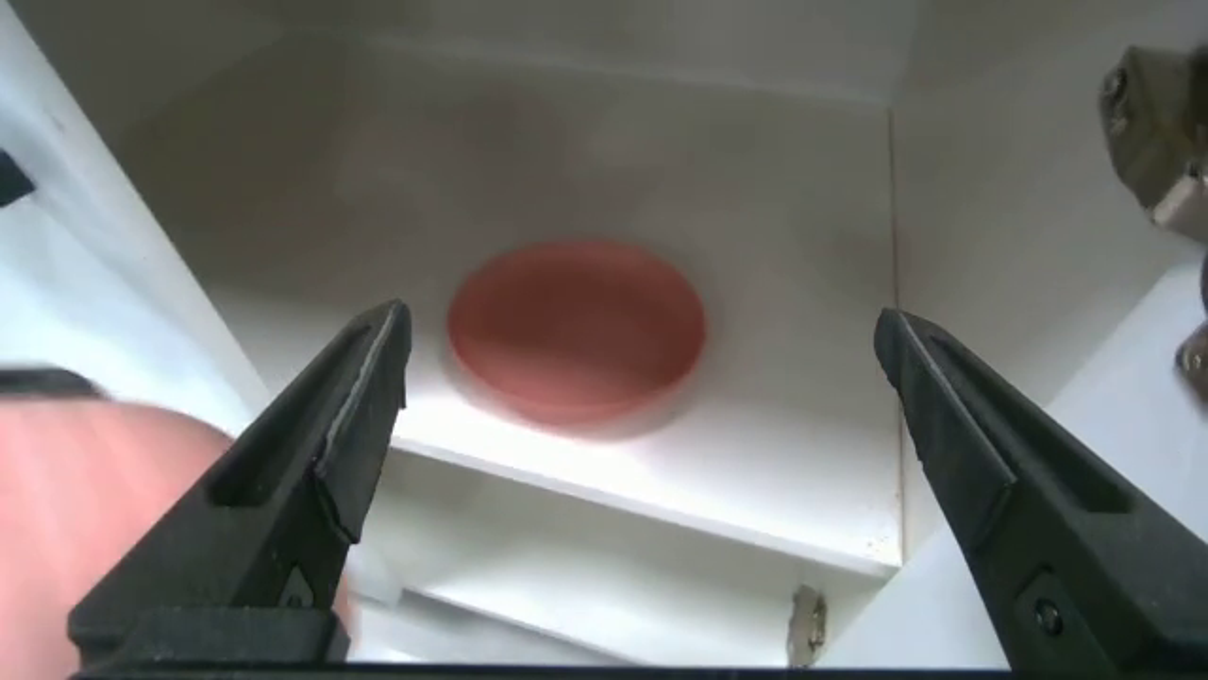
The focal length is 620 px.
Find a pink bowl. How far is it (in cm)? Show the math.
Pixel: (576, 312)
Endpoints: (450, 333), (704, 333)
Size in pixels = 704 - 450 = 254 px
True size ≈ 17.3 cm
Distance = focal length * true size / size in pixels = 620 * 17.3 / 254 = 42.2 cm
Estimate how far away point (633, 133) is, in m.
0.656
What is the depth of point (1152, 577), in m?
0.067
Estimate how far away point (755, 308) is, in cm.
47.7
